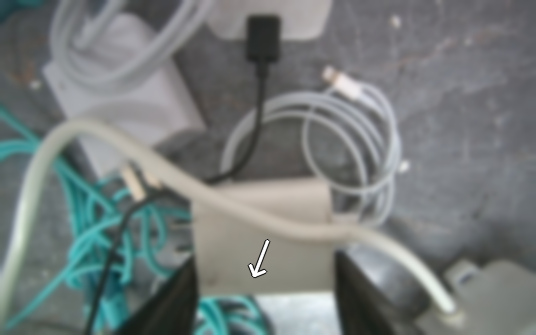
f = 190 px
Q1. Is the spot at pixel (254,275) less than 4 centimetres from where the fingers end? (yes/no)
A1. Yes.

